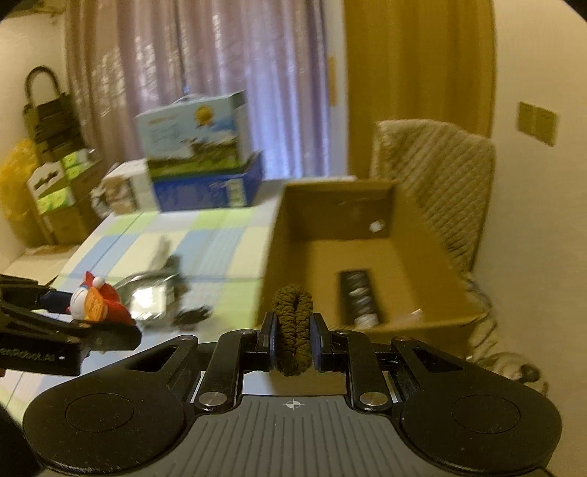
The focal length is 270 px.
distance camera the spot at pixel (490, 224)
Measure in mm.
The camera is 769 millimeters from the spot at pixel (490, 224).
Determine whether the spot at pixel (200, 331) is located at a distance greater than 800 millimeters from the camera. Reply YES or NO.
NO
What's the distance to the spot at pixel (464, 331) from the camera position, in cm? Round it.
About 22 centimeters from the camera.
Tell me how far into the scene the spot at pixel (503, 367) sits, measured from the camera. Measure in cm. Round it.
Roughly 42 centimeters.
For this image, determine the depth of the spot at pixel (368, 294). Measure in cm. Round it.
About 32 centimeters from the camera.
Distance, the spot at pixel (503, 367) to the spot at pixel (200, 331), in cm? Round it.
About 61 centimeters apart.
